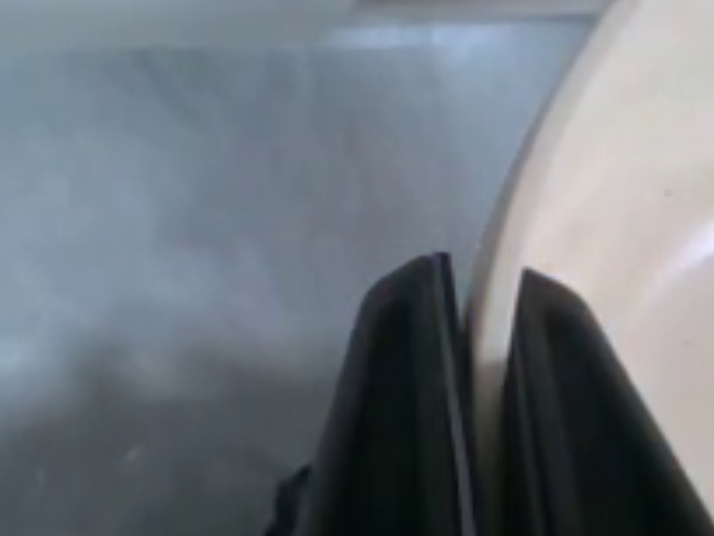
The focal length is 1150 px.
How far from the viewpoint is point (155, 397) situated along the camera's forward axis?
78.3 centimetres

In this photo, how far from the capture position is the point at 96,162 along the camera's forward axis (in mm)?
788

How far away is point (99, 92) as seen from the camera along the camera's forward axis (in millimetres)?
793

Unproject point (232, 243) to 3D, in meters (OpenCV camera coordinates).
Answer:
(-0.087, -0.016, 0.810)

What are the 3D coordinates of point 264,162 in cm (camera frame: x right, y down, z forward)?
(-6.5, -7.3, 82.2)

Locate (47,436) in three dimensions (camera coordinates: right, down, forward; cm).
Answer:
(-20.7, 11.3, 76.0)

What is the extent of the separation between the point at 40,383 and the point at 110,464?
71 millimetres

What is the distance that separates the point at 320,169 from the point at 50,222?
19.2cm

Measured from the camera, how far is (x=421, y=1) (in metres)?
0.72

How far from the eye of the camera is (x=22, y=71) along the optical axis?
0.78 m

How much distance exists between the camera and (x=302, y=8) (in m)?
0.65

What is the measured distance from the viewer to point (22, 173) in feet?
2.54

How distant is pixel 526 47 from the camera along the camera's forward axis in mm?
885

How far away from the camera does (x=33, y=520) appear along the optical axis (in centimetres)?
75.1
